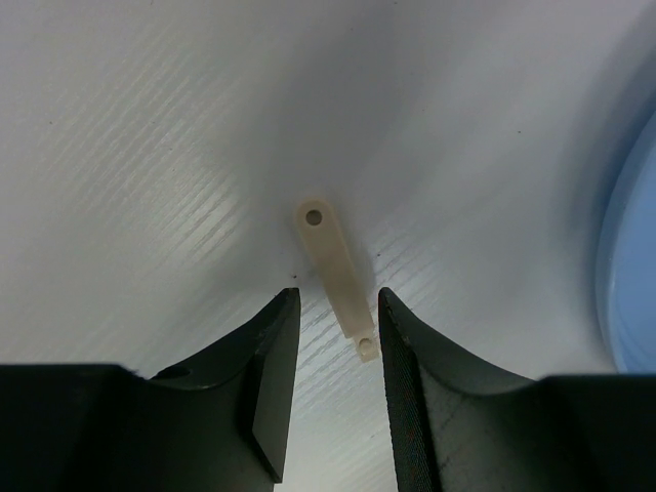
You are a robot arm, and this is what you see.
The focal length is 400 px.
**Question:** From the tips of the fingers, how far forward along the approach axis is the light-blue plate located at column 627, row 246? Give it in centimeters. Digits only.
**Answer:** 2.2

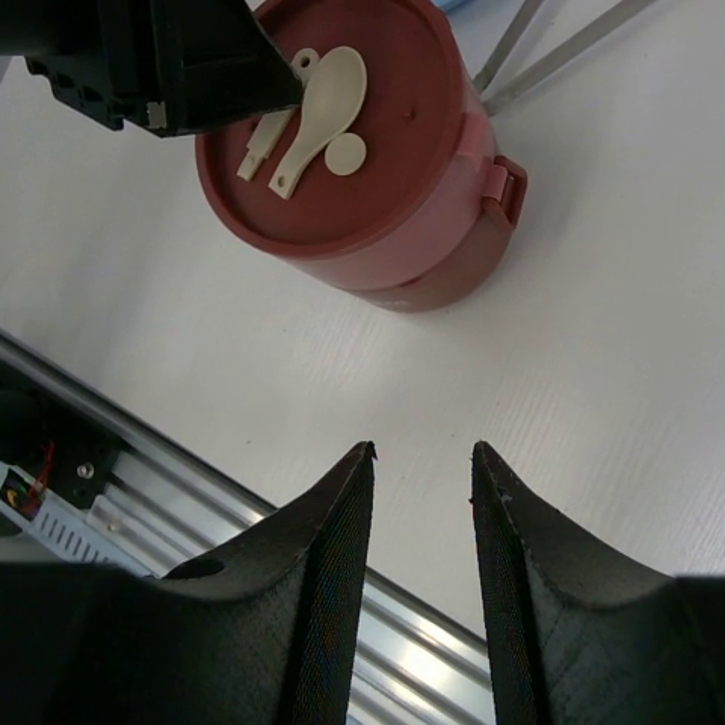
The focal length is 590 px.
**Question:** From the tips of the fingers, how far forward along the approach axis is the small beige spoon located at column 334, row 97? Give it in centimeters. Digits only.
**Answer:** 19.9

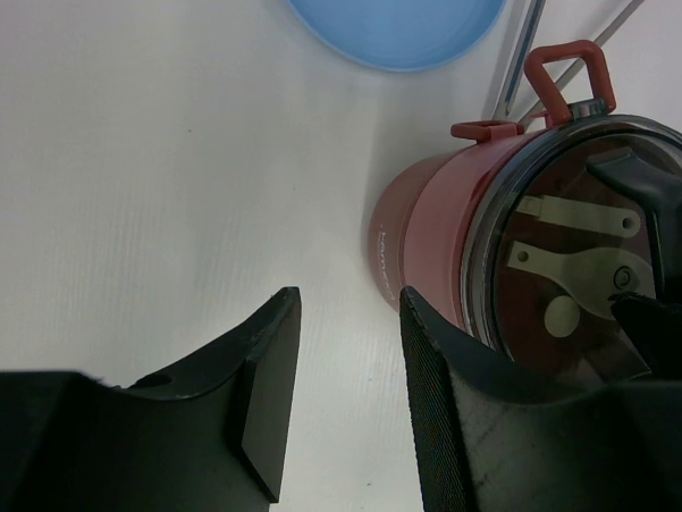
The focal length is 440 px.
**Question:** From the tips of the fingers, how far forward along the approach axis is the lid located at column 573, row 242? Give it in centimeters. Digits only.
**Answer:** 5.4

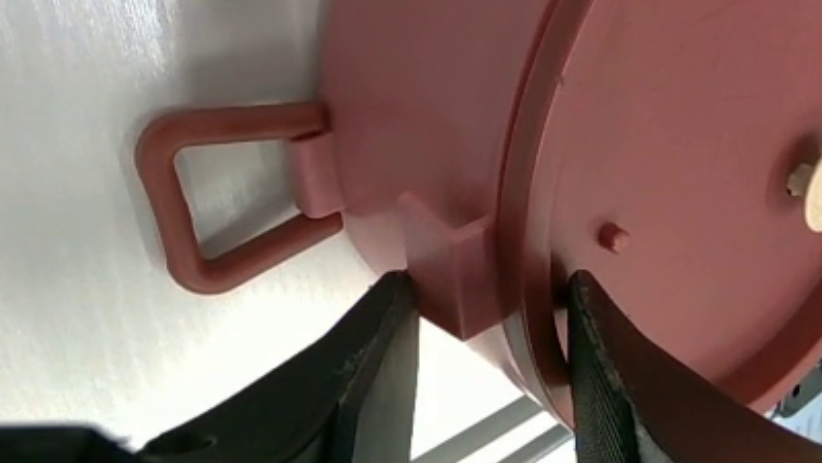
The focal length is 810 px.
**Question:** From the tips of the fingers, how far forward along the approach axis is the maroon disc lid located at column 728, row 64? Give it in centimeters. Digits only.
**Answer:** 3.7

